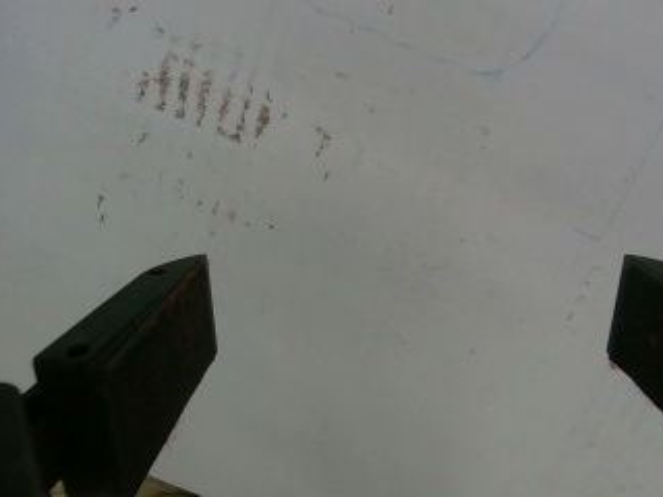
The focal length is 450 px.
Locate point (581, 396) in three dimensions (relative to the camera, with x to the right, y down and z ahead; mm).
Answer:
(145, 86, 250)

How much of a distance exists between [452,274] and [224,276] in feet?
0.43

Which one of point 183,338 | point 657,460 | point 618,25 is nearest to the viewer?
point 183,338

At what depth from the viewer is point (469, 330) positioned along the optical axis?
25.2 centimetres

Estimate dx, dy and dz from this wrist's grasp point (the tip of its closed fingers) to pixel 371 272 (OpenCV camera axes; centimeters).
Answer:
(0.5, 0.7, 14.3)

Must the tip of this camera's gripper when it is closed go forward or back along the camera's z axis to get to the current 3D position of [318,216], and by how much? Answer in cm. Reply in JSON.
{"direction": "forward", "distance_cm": 14.1}

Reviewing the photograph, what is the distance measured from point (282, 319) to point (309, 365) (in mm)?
32

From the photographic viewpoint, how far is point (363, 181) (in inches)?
9.60

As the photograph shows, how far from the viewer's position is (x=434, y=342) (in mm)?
257

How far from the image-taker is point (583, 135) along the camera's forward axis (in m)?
0.22

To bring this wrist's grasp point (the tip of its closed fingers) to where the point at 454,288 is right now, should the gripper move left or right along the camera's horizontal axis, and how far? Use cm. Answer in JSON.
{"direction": "right", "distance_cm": 5.1}

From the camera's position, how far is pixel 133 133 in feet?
0.86

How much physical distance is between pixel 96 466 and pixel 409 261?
0.20 meters

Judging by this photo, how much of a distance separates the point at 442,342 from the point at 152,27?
0.23 metres

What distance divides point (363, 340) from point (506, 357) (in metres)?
0.08

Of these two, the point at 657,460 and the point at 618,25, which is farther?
the point at 657,460

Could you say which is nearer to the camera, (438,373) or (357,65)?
(357,65)

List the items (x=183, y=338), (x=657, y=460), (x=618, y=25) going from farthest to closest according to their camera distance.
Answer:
(x=657, y=460) > (x=618, y=25) > (x=183, y=338)

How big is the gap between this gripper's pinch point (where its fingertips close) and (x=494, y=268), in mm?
149

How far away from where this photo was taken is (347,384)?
27.2 centimetres

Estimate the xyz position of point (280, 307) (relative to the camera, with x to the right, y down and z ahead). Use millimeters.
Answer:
(-29, 35, 268)

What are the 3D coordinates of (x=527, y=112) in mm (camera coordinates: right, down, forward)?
(100, -69, 222)

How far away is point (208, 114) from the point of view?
25.2 cm

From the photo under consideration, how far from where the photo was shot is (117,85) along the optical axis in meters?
0.26

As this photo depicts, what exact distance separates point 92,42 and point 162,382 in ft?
0.80

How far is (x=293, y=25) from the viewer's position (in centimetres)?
23.4

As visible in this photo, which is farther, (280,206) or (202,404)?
(202,404)
